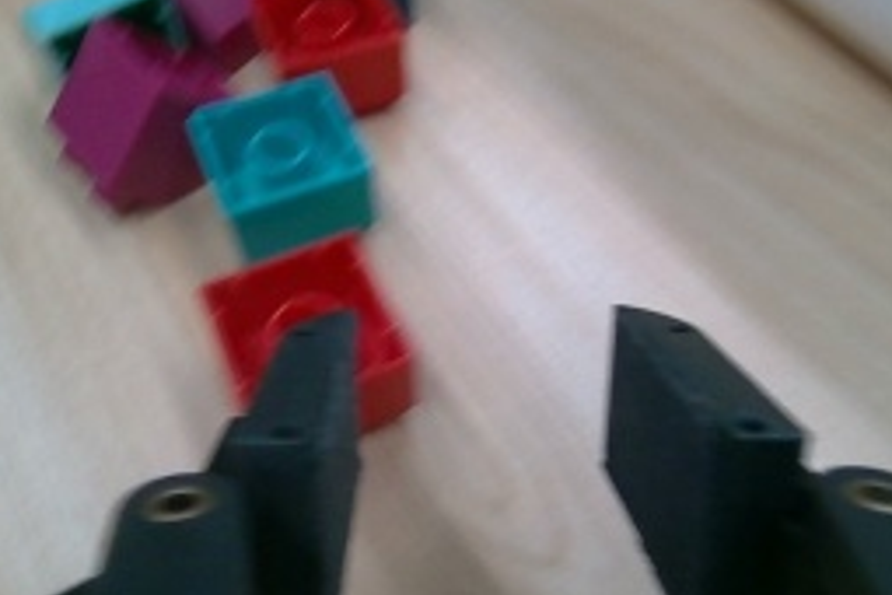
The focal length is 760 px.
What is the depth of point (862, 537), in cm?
6.2
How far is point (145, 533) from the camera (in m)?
0.064
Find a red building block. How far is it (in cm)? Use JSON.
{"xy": [327, 19], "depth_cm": 19.3}
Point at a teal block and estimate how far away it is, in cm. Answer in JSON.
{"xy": [281, 152], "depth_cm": 17.0}
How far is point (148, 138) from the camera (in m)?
0.170
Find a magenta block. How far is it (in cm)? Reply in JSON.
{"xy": [138, 85], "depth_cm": 16.6}
